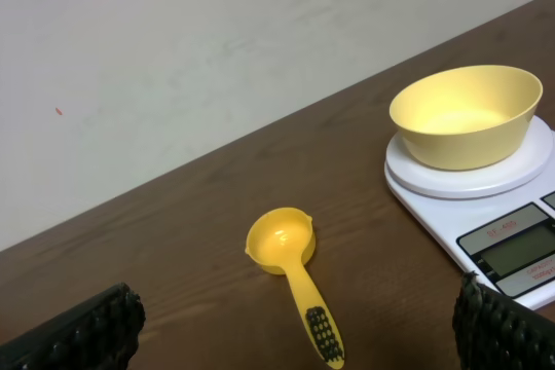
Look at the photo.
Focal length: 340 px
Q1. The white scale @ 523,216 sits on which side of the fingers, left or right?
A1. right

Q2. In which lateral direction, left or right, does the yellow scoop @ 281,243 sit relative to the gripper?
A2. left

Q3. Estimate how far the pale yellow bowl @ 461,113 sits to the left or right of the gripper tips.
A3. right by 157 millimeters

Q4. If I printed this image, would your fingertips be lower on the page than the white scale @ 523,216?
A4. yes

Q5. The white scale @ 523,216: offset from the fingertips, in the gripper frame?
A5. right by 166 millimeters, then down by 56 millimeters, then forward by 140 millimeters

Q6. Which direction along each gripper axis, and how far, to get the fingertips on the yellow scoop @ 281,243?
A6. left by 17 millimeters, then down by 118 millimeters, then forward by 192 millimeters

